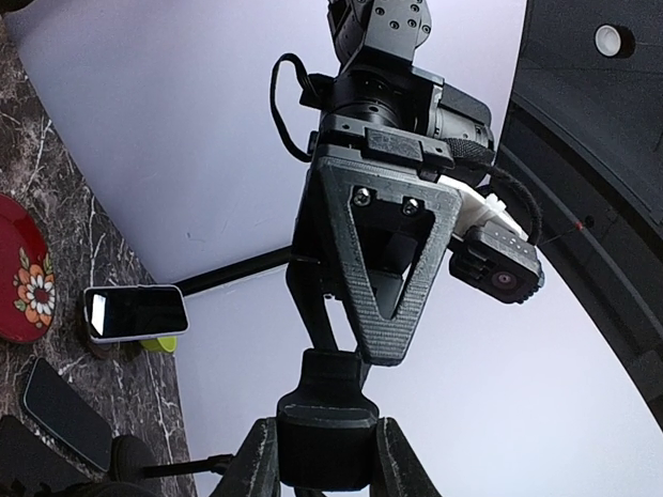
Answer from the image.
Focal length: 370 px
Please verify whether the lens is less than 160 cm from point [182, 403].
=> Yes
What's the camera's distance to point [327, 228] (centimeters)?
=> 14.1 cm
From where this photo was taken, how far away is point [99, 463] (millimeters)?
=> 308 mm
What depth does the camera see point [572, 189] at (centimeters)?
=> 271.0 cm
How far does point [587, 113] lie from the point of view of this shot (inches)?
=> 85.8 in
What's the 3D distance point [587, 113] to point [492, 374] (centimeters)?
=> 254.4 cm
